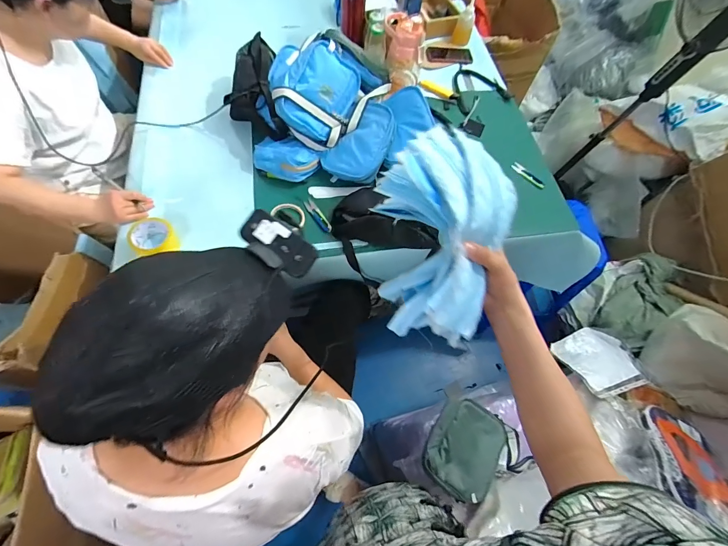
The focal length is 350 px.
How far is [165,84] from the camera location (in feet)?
3.58

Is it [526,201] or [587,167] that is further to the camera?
[587,167]

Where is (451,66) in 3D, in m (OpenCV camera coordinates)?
(0.289, -0.687, 1.173)

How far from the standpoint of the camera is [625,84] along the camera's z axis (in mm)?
1494

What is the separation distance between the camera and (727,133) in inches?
38.72

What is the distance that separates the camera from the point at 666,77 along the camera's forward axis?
1.12m

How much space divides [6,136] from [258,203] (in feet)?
1.88

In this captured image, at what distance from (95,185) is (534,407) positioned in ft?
4.32

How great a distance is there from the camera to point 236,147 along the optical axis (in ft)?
3.34

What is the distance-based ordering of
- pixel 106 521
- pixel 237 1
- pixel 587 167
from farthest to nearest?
1. pixel 587 167
2. pixel 237 1
3. pixel 106 521

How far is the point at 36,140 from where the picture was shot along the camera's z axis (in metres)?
0.91

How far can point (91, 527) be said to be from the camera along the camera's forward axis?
0.47 metres

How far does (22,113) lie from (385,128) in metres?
0.86

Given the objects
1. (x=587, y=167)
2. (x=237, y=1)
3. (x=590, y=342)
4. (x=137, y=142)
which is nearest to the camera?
(x=137, y=142)

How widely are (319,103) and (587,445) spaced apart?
0.89m

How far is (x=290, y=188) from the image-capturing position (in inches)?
38.20

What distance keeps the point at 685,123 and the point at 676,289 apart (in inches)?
21.26

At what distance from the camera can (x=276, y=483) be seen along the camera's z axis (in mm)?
478

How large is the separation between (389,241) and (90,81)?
0.99 m

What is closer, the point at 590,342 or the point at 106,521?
the point at 106,521

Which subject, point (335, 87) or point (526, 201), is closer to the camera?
point (335, 87)

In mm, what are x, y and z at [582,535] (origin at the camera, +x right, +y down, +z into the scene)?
(150, 181, 243)

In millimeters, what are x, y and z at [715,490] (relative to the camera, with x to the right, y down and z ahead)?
(836, 518, 841)
